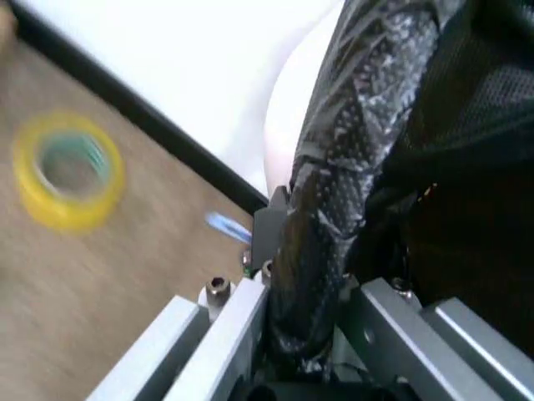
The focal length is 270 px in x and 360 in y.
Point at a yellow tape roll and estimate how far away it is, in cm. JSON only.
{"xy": [60, 210], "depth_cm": 34.6}
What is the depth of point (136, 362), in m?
0.07
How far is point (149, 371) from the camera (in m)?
0.06
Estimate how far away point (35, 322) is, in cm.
32.1
